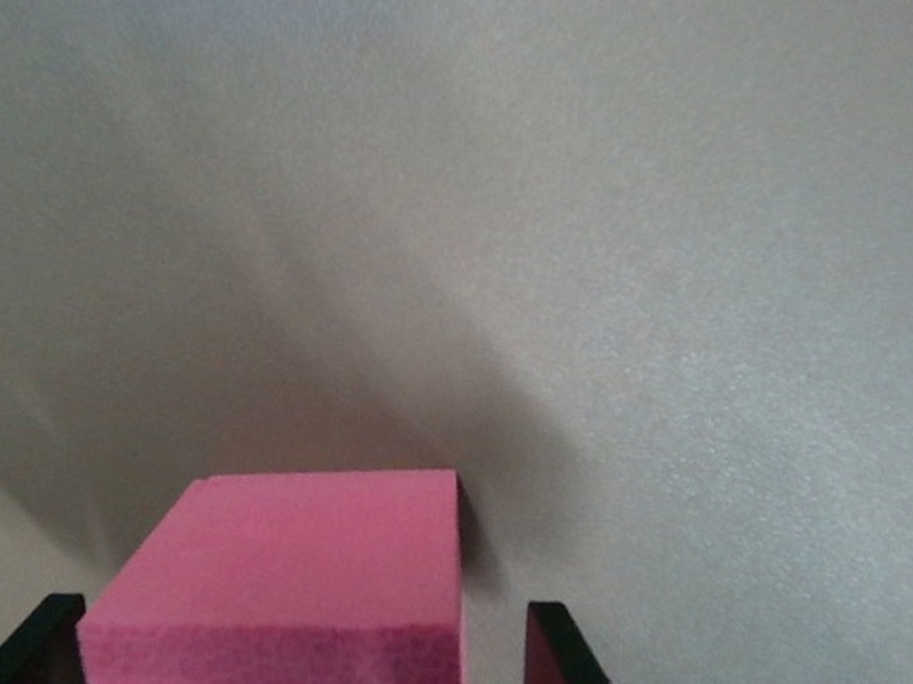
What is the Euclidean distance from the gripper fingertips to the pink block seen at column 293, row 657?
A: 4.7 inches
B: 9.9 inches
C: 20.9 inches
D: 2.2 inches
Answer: D
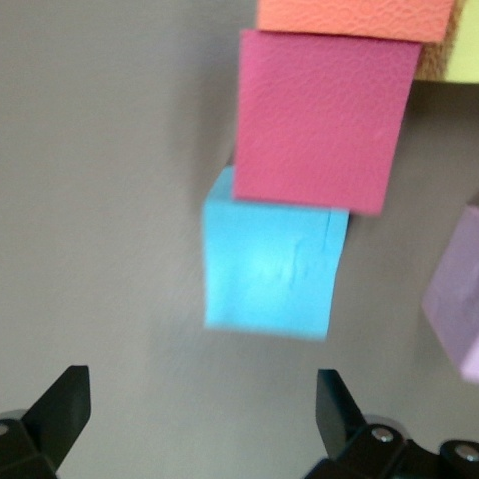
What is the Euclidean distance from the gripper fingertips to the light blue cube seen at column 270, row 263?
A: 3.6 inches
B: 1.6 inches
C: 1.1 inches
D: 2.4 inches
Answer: D
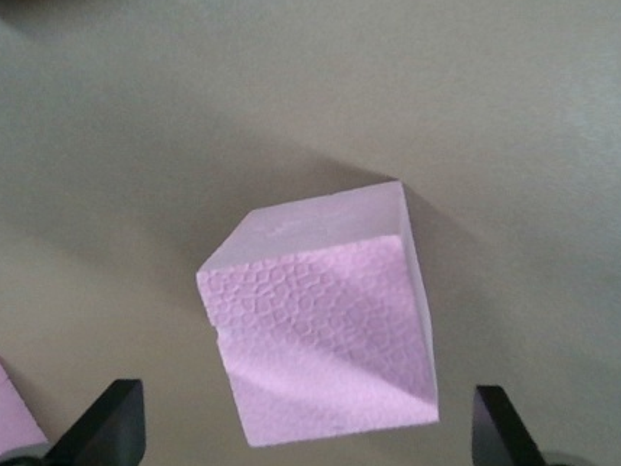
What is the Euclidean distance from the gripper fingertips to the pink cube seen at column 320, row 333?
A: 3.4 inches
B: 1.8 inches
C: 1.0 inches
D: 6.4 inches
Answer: C
